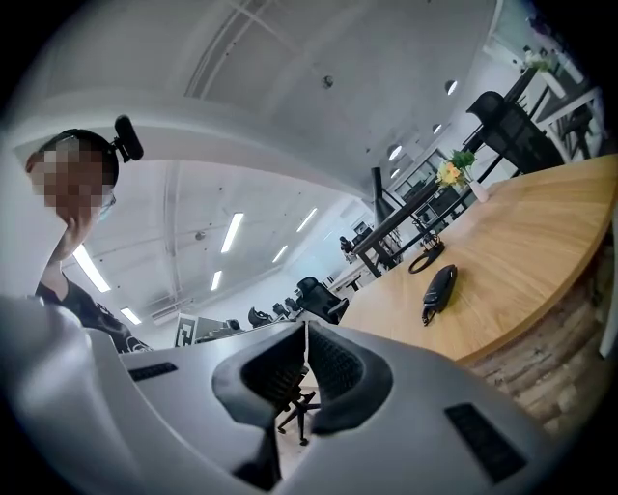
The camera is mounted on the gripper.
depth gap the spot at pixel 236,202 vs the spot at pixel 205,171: 1.09 meters
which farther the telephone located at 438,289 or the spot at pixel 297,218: the spot at pixel 297,218
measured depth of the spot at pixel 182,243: 2.75 meters
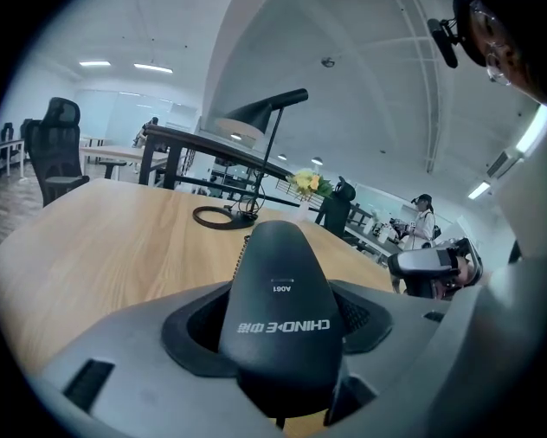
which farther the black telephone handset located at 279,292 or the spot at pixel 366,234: the spot at pixel 366,234
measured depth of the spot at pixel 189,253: 0.23 meters
